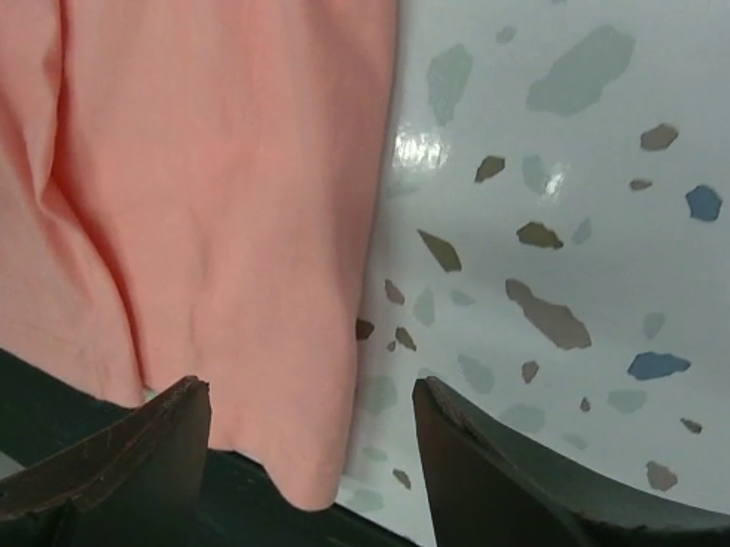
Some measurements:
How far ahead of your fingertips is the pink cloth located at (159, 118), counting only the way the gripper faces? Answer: 123 mm in the pointing direction.
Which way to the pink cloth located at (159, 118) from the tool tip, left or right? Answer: Left for the pink cloth located at (159, 118).
